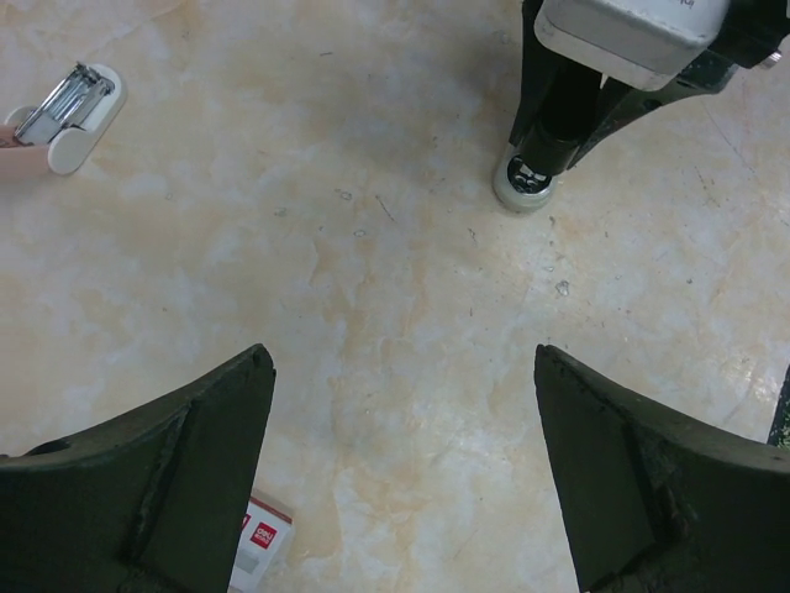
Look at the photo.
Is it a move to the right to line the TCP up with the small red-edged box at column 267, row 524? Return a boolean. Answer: False
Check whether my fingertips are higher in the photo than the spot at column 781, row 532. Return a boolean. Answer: True
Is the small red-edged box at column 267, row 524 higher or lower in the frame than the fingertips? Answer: Lower
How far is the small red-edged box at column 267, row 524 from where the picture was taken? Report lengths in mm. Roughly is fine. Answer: 243 mm
